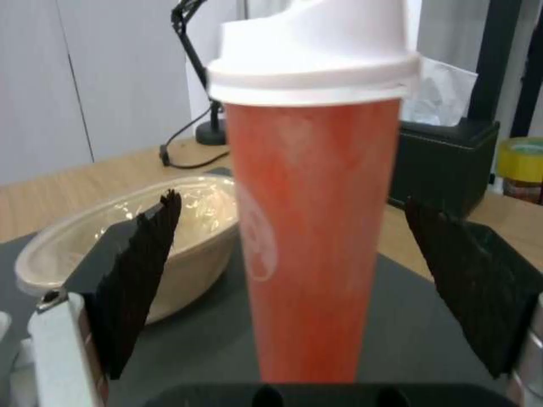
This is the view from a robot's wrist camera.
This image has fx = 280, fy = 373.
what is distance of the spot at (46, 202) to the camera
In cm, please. 48.8
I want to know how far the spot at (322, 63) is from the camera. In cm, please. 7.9
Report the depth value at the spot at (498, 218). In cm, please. 38.8
